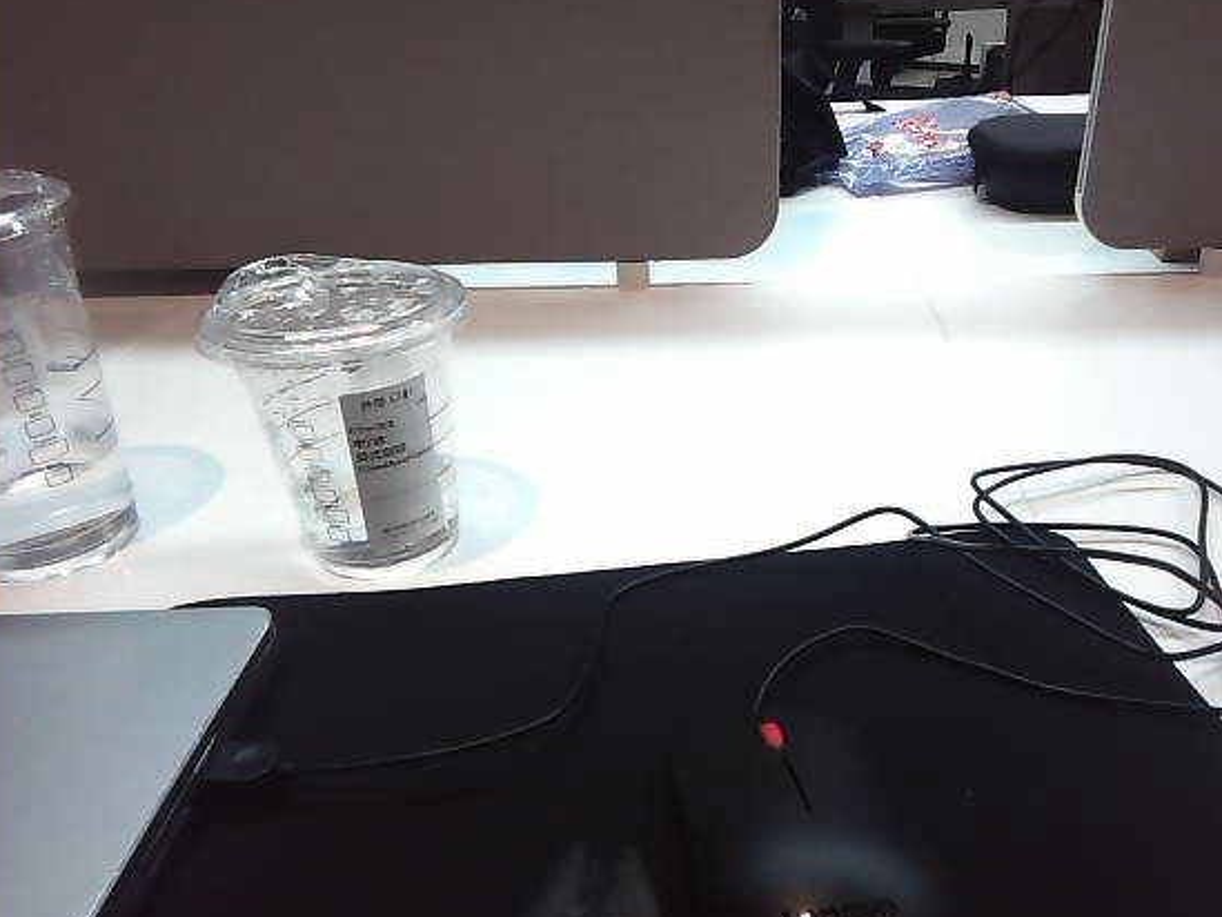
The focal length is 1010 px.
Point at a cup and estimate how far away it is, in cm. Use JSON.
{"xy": [58, 508], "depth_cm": 40.3}
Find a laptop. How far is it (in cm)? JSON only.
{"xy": [103, 708], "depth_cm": 30.7}
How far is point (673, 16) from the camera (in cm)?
62.0
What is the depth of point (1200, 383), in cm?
54.9
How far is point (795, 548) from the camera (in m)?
0.418
